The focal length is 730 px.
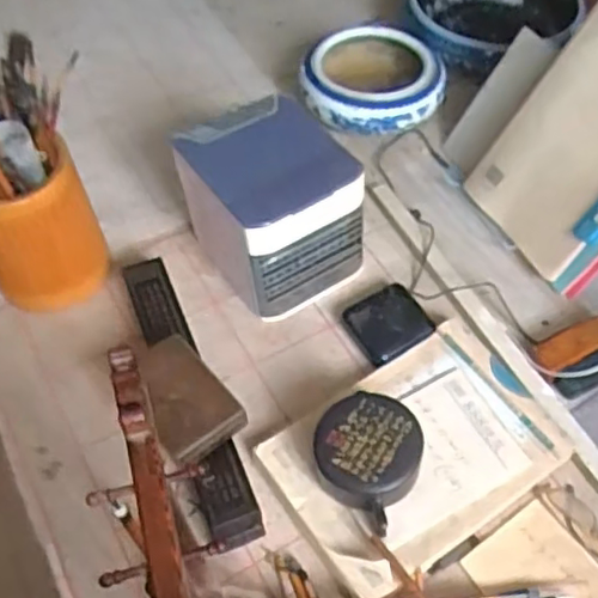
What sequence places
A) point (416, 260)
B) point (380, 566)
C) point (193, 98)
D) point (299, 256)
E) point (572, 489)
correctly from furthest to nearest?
point (193, 98)
point (416, 260)
point (299, 256)
point (572, 489)
point (380, 566)

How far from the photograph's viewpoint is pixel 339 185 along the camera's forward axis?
76.0 cm

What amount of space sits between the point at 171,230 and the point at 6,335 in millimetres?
229

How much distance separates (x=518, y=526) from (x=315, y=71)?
2.190 ft

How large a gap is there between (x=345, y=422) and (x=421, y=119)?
1.653 feet

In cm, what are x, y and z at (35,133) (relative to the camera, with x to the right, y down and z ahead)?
(-25.3, -16.0, 75.3)

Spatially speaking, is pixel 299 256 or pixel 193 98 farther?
pixel 193 98

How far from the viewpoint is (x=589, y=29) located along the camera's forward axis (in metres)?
0.83

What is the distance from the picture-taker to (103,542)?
731 mm

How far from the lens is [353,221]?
816 millimetres

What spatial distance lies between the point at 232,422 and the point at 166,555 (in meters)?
0.35

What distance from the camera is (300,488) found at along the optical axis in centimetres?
69.9

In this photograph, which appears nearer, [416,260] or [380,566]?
[380,566]

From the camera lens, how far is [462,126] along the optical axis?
3.291 ft

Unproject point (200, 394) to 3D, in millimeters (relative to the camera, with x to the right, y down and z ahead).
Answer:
(-92, 90, 705)

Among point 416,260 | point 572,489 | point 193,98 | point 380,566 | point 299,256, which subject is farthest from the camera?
point 193,98

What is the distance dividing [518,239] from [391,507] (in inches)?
15.95

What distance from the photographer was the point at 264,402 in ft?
2.64

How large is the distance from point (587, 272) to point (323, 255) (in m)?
0.31

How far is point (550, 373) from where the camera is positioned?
2.496 ft

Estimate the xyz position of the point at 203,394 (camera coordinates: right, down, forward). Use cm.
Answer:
(-8.8, 9.0, 70.5)

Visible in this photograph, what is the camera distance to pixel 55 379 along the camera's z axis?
0.83 m

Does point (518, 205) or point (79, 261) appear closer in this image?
point (79, 261)
